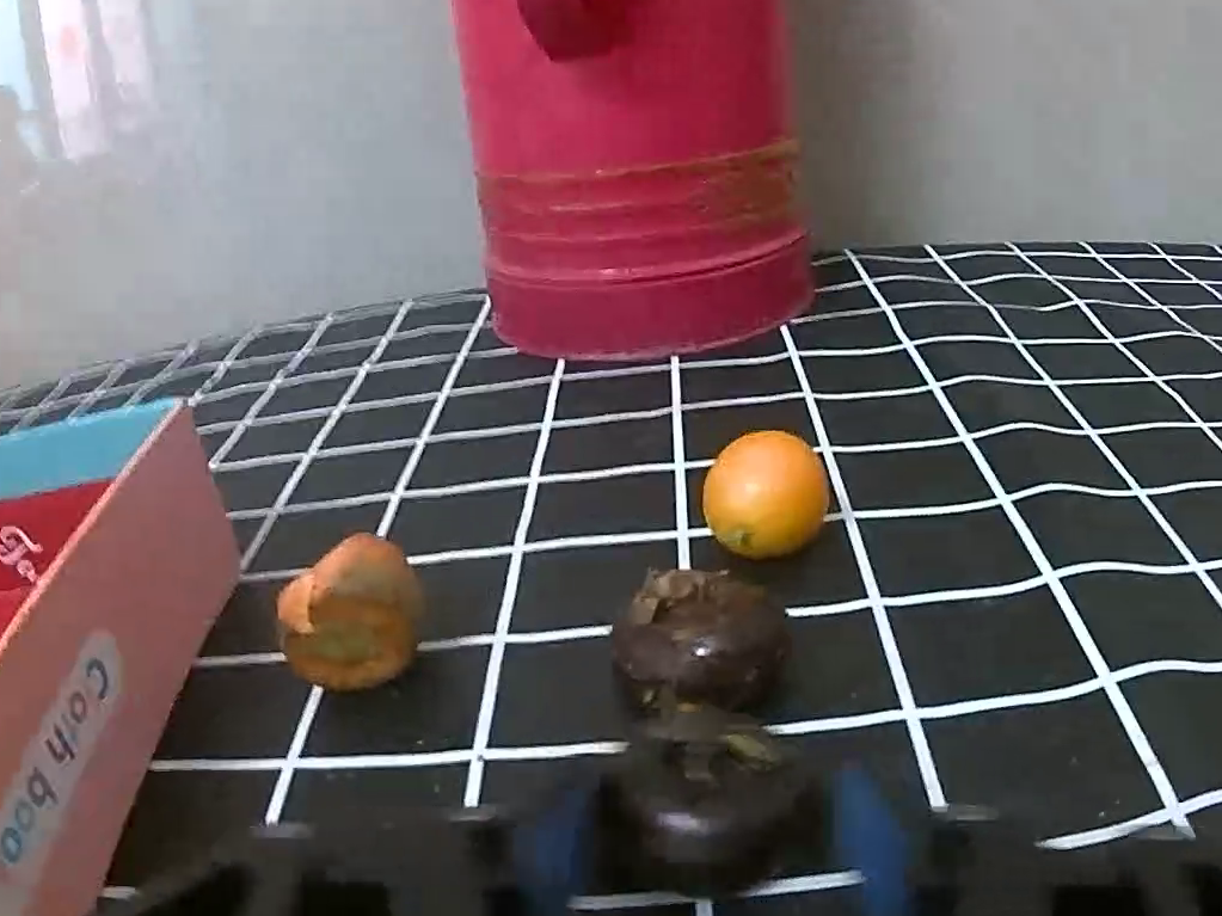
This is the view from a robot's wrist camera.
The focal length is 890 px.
- Suppose the dark mangosteen and the orange at (766,493) were shifted, keeping their distances from the camera, so it looked straight through both. Which would be in front, the orange at (766,493) or the dark mangosteen?
A: the dark mangosteen B: the orange
- A
- If you scatter-plot the objects' pixel coordinates on matplotlib's default y-up axes without inverting them, which of the tall red thermos or the brownish-orange fruit at (350,627) is plotted lower?
A: the tall red thermos B: the brownish-orange fruit
- A
- Looking at this photo, which side of the tall red thermos holds the brownish-orange fruit at (350,627), left or right?
A: left B: right
- A
- To slide the brownish-orange fruit at (350,627) toward the dark mangosteen, which way should I push it, right or left, from the camera's view?
A: left B: right
- B
- Cutting away the image from the top down, is the orange at (766,493) gone before the tall red thermos?
A: yes B: no
- B
- To make the orange at (766,493) as far from the camera as the dark mangosteen, which way would the orange at (766,493) need to move, toward the camera or away from the camera?
A: away from the camera B: toward the camera
- B
